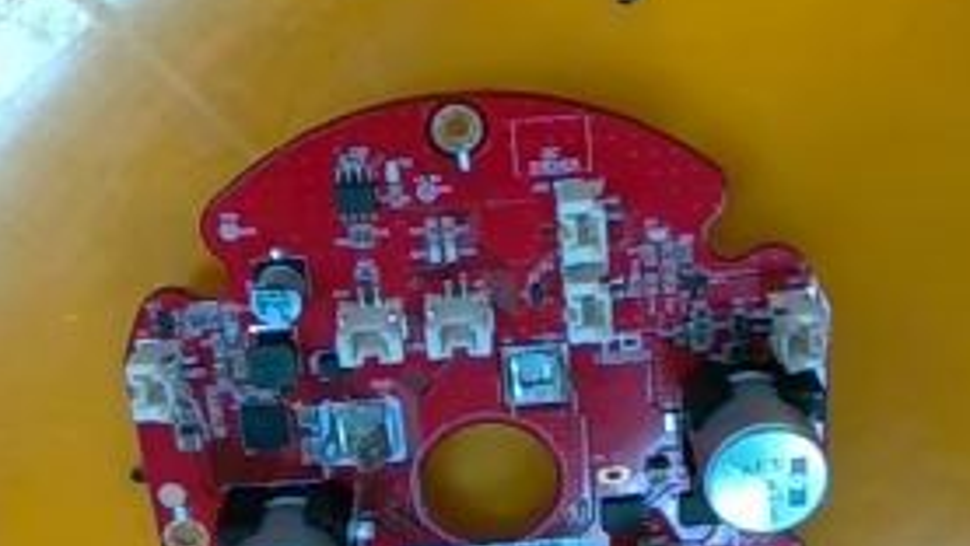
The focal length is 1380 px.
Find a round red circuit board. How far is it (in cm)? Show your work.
Pixel: (477, 393)
Opposite edges: (123, 370), (829, 422)
Apparent size = √((829 − 123)² + (422 − 370)²) = 708 px
Physical size ≈ 8.9 cm
Distance = focal length × physical size ÷ apparent size = 1380 × 8.9 ÷ 708 = 17.3 cm
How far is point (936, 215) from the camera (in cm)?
18.6
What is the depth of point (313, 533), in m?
0.176
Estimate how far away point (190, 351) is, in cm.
17.8
